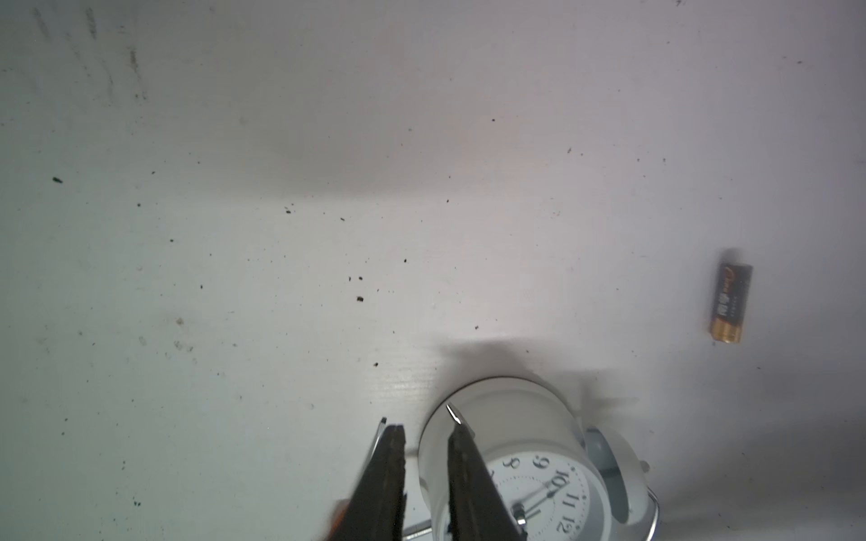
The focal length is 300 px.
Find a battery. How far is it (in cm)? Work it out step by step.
Location: (735, 275)
Edges: (723, 341), (736, 264)
Size in the image = √((736 - 723)² + (341 - 264)²) = 78 px
Physical size ≈ 4.9 cm
Depth = focal length × physical size / size in the image = 300 × 4.9 / 78 = 18.8 cm
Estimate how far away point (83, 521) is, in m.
0.216
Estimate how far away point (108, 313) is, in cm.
19.1
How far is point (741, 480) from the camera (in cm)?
23.8
